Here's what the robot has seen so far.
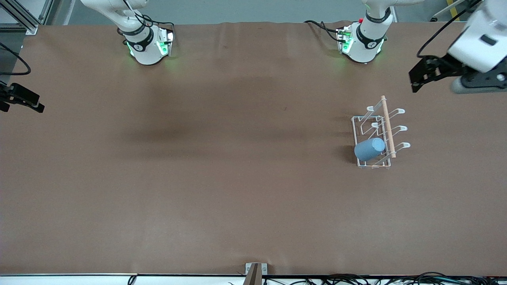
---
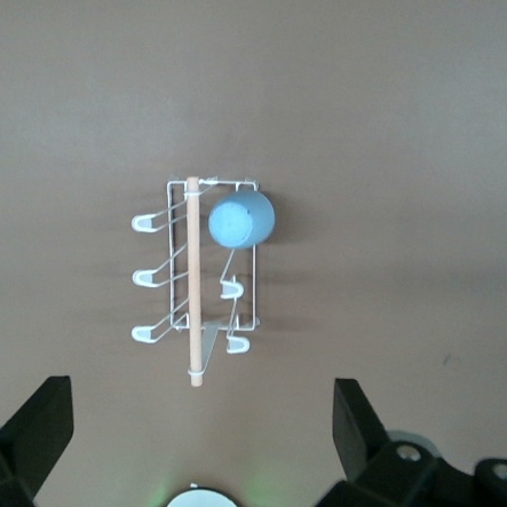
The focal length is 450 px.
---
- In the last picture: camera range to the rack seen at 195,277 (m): 0.514
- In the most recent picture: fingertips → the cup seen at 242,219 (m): 0.357
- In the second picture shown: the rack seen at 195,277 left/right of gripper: left
